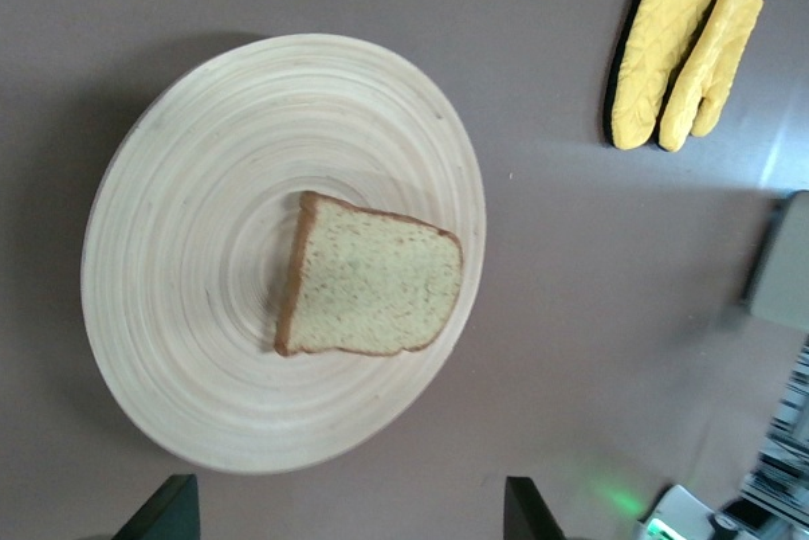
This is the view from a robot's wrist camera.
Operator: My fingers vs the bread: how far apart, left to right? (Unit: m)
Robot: right by 0.003 m
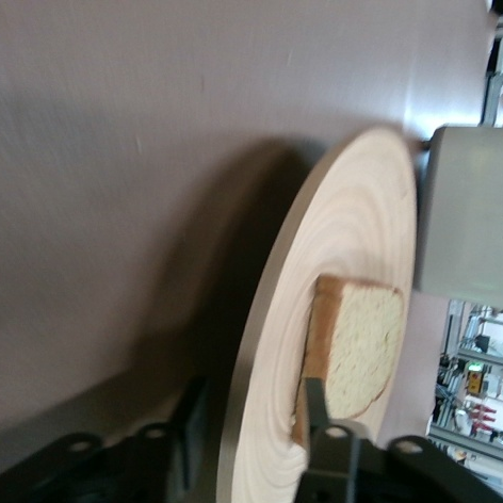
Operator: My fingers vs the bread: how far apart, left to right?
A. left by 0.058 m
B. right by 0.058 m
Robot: B
